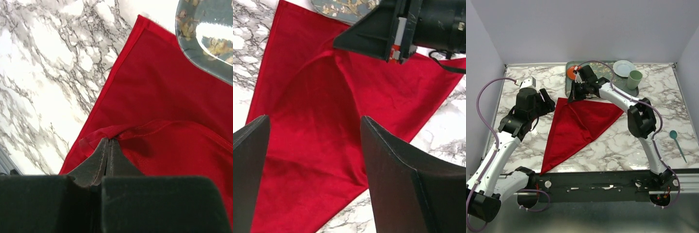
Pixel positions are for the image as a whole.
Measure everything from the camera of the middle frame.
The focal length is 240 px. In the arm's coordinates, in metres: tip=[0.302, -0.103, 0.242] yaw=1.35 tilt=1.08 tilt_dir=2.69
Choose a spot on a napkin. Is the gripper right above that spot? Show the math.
Napkin: pixel (311, 82)
Going straight down, the gripper lands at: (261, 126)
Offset right in the picture ~ 0.075 m
Offset up in the picture ~ 0.070 m
Picture right, in the arm's axes = (cos(yaw), sin(yaw)) = (cos(1.35), sin(1.35)) = (0.219, 0.976)
Picture up, in the arm's axes = (-sin(yaw), cos(yaw)) = (-0.976, 0.219)
Move = offset right * picture right + offset up * picture up = 0.075 * (0.219, 0.976) + 0.070 * (-0.976, 0.219) = (-0.052, 0.089) m
New position = tip + move = (0.302, -0.103) + (-0.052, 0.089) = (0.250, -0.014) m
Length of the move = sqrt((-0.052)**2 + 0.089**2) = 0.103 m
Lined up (within 0.02 m)? 0.103 >= 0.02, so no
